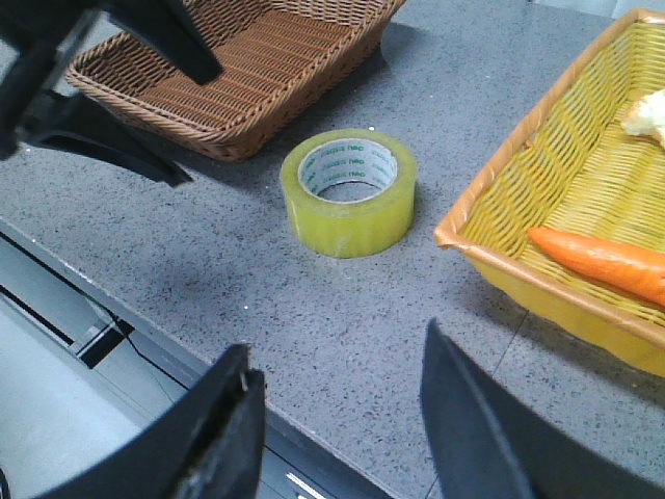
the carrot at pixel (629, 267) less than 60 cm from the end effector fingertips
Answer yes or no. Yes.
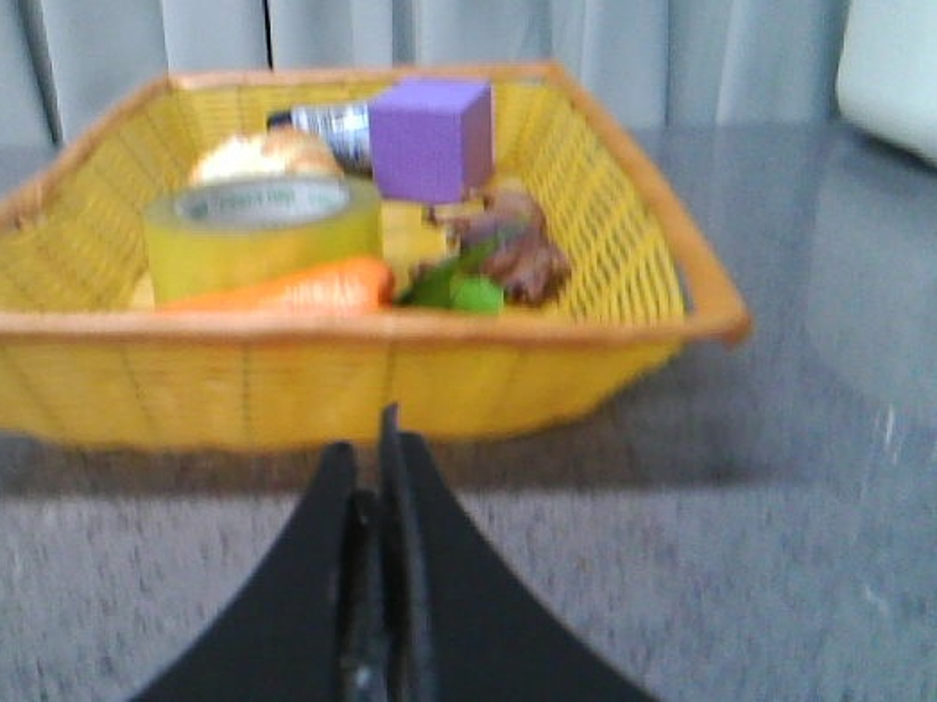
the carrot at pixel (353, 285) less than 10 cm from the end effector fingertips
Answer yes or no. No.
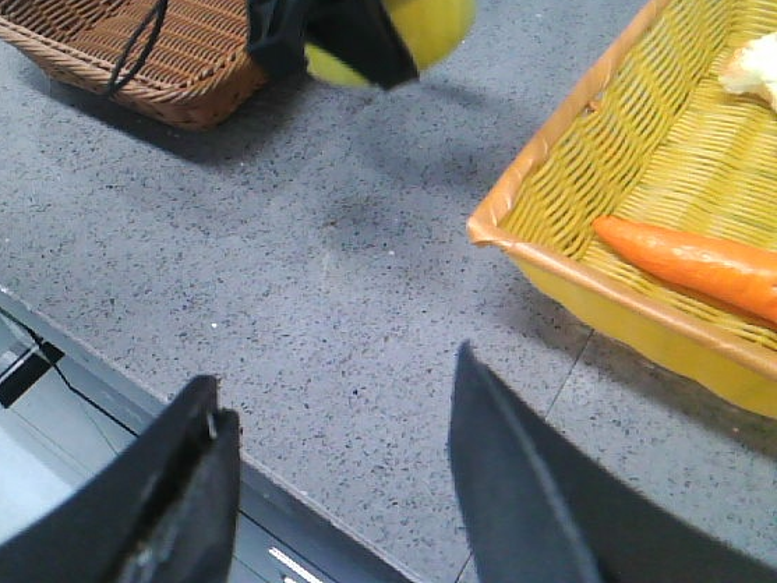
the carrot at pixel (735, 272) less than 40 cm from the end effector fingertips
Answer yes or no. Yes.
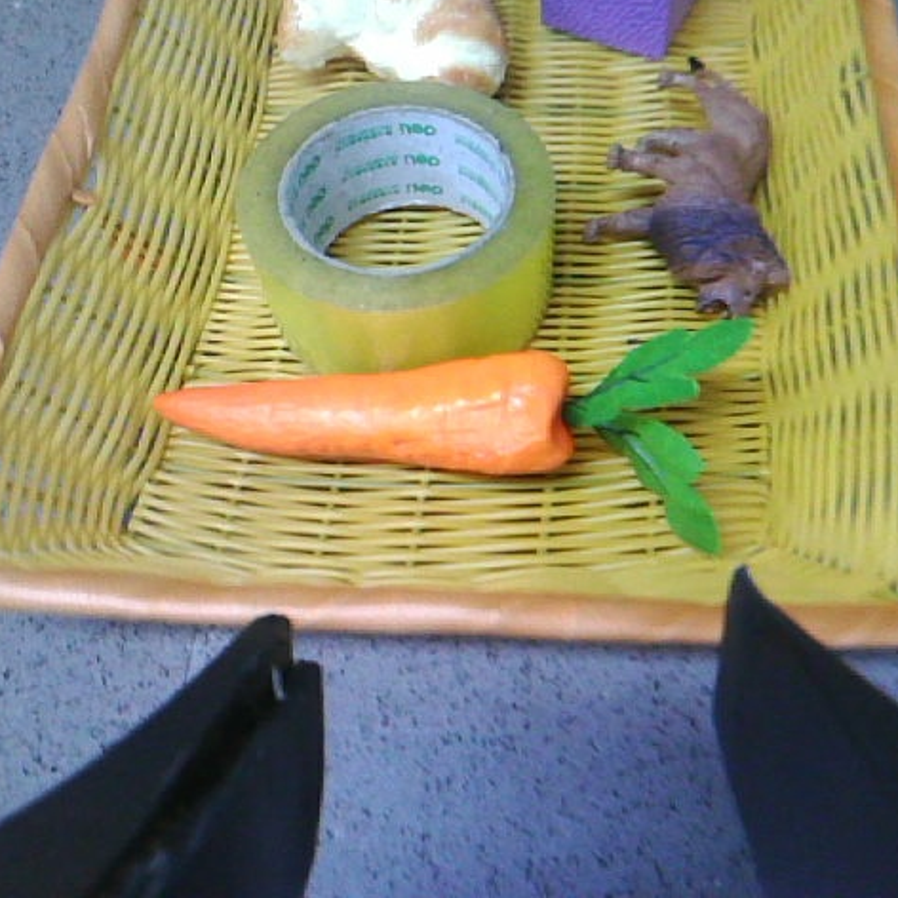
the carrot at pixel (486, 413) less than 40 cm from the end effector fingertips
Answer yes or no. Yes.
